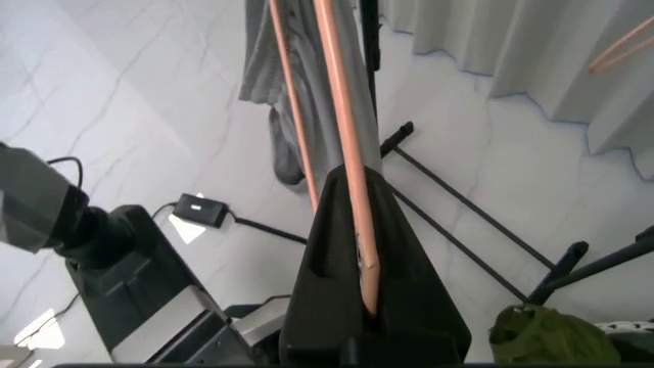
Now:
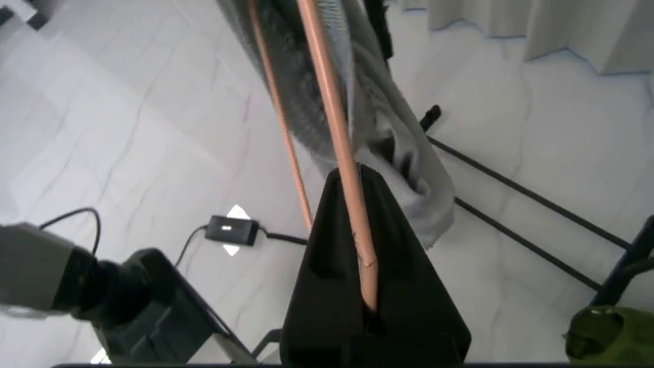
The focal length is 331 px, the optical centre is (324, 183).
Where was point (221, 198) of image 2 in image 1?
[191, 180]
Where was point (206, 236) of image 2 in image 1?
[174, 213]
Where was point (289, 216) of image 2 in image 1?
[260, 204]
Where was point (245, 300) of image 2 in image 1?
[205, 279]
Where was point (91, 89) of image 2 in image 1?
[68, 50]
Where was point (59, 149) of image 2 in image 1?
[23, 105]
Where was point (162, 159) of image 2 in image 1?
[137, 132]
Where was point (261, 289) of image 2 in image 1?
[222, 271]
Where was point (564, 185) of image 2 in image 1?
[509, 209]
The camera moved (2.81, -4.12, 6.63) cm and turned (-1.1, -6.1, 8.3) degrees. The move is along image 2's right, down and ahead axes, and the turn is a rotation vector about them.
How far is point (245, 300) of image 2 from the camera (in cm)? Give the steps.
Match in image 1: (205, 279)
Lens distortion: small
With the camera's turn undone = (205, 279) rotated by (1.1, 6.1, -8.3) degrees = (258, 283)
Disparity in y = 283 − 300 = -17 px
Pixels from centre = 283 − 183 = 100 px
Depth = (focal length × move down − pixels from centre × move ahead) ÷ disparity = (331 × (-4.12) − 100 × 6.63) ÷ (-17) = (-1363.72 − 663) ÷ (-17) = -2026.72 ÷ (-17) = 119.2 cm
